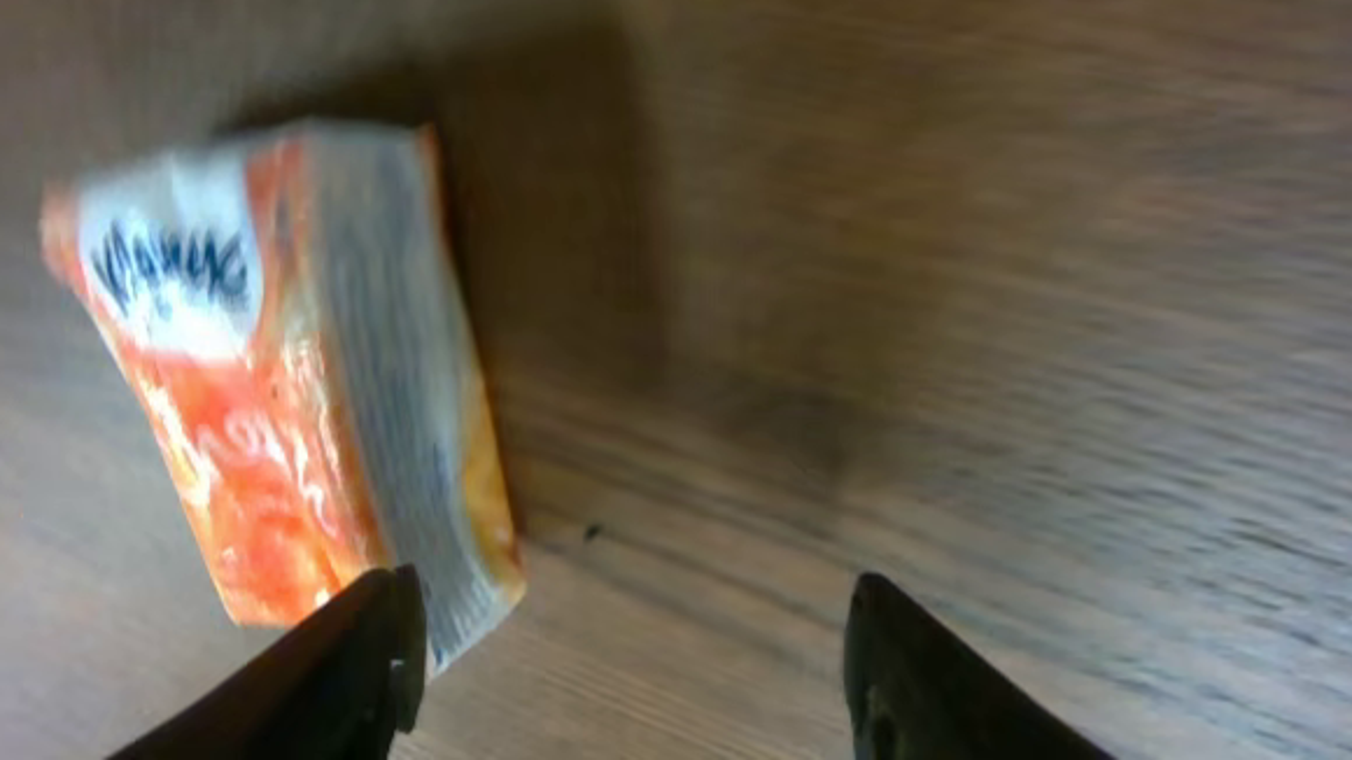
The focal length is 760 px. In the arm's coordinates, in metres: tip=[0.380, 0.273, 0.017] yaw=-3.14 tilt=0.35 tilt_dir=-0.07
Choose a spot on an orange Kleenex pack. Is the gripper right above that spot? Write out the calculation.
Orange Kleenex pack: at (250, 257)
Spot straight below the gripper: (666, 509)
Gap right in the image ≈ -0.047 m
Gap up in the image ≈ 0.041 m
Image right, in the arm's axes = (cos(yaw), sin(yaw)) = (cos(-3.14), sin(-3.14)) = (-1.000, -0.002)
Image up, in the arm's axes = (-sin(yaw), cos(yaw)) = (0.002, -1.000)
Move = gap right · image right + gap up · image up = -0.047 · (-1.000, -0.002) + 0.041 · (0.002, -1.000) = (0.047, -0.041) m
Target = tip + move = (0.380, 0.273) + (0.047, -0.041) = (0.427, 0.232) m
Length of the move = √(0.047² + (-0.041)²) = 0.062 m
Lined up (within 0.02 m)? 0.062 ≥ 0.02, so no
